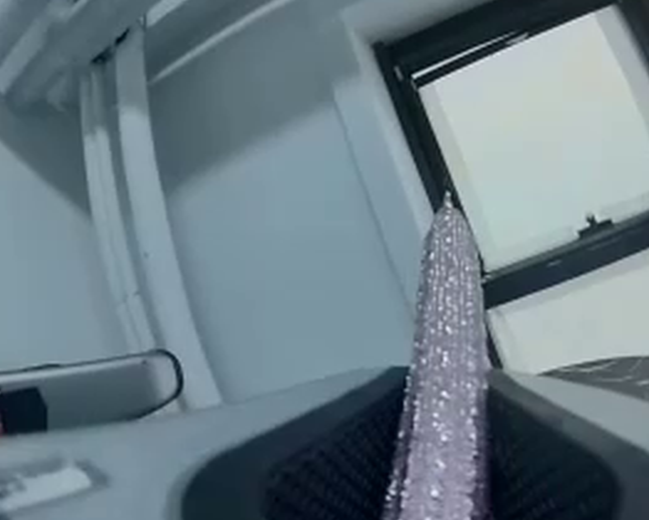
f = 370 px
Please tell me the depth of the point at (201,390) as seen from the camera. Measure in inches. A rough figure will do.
The point at (201,390) sits about 40 in away.
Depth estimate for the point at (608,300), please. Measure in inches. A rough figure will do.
Roughly 38 in.
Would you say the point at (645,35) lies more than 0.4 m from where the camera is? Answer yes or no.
yes
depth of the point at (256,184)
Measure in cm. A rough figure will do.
Somewhere near 107 cm.
